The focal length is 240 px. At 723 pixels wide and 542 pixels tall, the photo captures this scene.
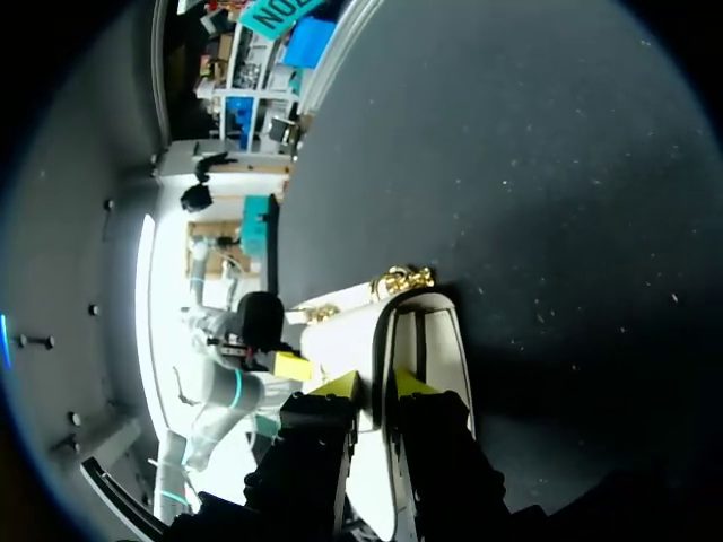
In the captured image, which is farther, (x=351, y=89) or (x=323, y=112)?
(x=323, y=112)

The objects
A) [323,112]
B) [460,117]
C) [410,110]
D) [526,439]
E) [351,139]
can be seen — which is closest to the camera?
[526,439]

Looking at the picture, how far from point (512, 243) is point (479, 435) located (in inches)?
3.72

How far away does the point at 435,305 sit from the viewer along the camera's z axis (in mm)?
118

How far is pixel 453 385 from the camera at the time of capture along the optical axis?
0.105m

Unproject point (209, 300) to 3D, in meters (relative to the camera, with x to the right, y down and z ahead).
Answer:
(-2.152, 0.267, 2.606)

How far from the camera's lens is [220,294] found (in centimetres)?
268.6

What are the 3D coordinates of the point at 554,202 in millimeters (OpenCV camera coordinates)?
(67, -29, 67)

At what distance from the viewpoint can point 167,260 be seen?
2.388 m

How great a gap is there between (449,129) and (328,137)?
0.827 feet

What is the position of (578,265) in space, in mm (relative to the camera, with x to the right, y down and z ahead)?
(71, -5, 60)

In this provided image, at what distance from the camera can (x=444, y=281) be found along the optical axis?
0.122 m

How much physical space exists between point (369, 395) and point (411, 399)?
26 millimetres

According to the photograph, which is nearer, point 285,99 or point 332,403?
point 332,403

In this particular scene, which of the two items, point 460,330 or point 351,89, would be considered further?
point 351,89

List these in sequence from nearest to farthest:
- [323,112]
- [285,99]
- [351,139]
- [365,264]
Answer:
[365,264]
[351,139]
[323,112]
[285,99]

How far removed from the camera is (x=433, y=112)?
11.8 centimetres

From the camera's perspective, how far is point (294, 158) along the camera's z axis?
176.5 cm

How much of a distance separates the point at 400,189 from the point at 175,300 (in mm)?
3459

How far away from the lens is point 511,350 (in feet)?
0.281

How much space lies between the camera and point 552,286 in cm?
7.0

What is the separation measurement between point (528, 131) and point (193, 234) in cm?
368.5

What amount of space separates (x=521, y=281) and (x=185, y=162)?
4198 millimetres
